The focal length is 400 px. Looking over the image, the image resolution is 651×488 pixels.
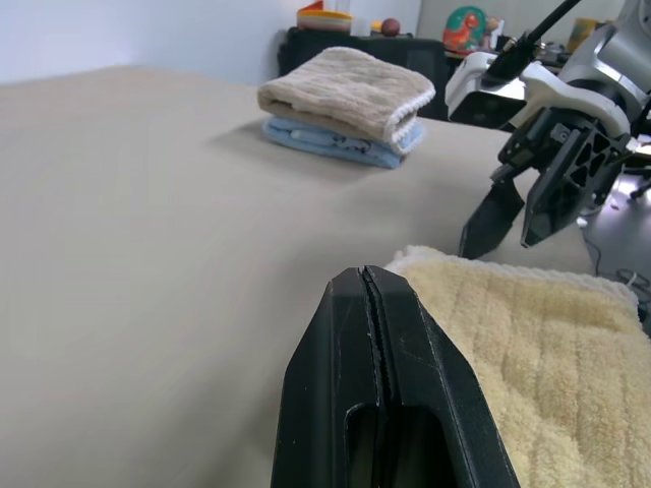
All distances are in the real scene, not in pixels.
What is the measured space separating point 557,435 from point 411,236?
19.1 cm

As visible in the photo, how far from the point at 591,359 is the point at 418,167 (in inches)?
12.49

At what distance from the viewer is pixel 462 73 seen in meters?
0.257

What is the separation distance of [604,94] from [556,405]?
0.208 meters

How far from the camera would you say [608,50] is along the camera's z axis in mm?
256

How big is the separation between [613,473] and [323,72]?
0.476 m

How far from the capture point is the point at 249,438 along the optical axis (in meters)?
0.159

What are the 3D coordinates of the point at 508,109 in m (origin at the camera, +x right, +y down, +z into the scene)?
(0.112, -0.084, 0.246)

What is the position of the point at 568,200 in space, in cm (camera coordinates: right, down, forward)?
(14.1, -2.6, 23.1)

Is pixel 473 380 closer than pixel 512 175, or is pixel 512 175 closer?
pixel 473 380

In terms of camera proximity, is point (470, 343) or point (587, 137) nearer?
point (470, 343)

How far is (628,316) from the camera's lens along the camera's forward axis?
185 millimetres

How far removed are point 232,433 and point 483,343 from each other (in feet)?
0.358

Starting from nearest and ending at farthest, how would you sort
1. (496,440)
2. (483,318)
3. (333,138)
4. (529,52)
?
(496,440)
(483,318)
(529,52)
(333,138)

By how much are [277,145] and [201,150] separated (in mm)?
87

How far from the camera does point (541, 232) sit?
0.232 meters

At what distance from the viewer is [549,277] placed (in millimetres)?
192

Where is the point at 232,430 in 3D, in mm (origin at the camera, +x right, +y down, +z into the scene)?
(-37, 75, 162)

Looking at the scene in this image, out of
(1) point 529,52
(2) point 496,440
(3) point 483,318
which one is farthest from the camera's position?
(1) point 529,52

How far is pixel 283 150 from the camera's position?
18.48 inches

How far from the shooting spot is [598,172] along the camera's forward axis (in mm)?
235

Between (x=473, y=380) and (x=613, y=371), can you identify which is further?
(x=613, y=371)

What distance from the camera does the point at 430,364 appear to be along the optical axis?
0.207 ft
